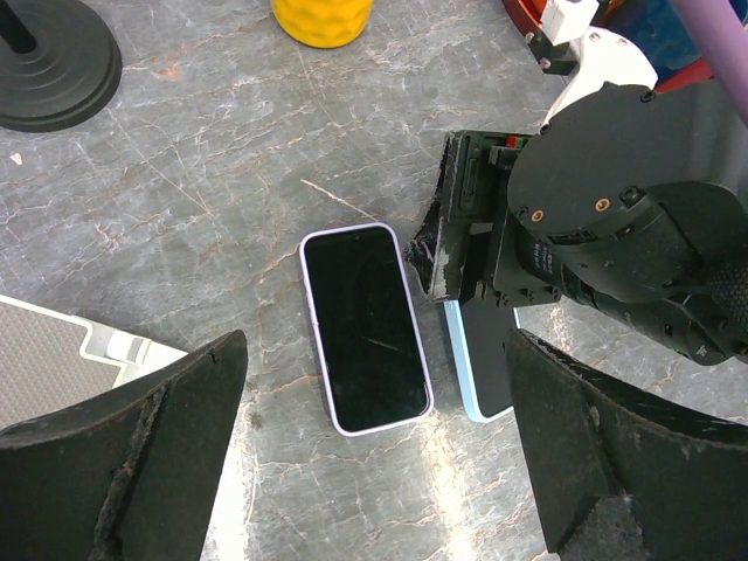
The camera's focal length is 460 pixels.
> How wide is the phone at (369,350), for grasping purposes?
7.5 centimetres
> Actual length of the phone at (369,350), please.
14.9 centimetres
> If I'm looking through this camera, how far away is the yellow cup?
35.8 centimetres
> Can you tell how far the phone at (369,350) is from the camera?
33.4 centimetres
